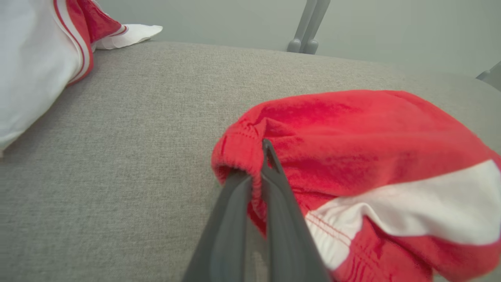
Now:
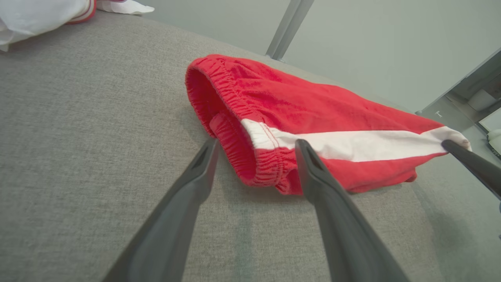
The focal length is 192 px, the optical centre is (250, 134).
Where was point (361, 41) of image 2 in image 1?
[413, 0]
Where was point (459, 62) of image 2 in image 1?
out of view
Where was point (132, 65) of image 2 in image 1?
[146, 134]
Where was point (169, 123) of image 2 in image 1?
[203, 222]
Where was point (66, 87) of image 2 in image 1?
[74, 196]
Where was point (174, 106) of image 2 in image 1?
[205, 188]
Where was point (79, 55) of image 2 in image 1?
[83, 136]
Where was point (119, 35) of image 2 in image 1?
[127, 85]
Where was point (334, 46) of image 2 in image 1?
[378, 12]
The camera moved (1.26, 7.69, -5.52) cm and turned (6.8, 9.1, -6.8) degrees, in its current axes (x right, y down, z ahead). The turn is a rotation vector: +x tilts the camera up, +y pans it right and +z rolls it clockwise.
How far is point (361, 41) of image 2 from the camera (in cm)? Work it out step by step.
Same point in image 1: (413, 0)
Lens distortion: too large to triangulate
Depth by eye ≈ 71.8 cm
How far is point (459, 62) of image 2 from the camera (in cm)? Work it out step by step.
Same point in image 1: out of view, so can't triangulate
Depth by eye ≈ 85.6 cm
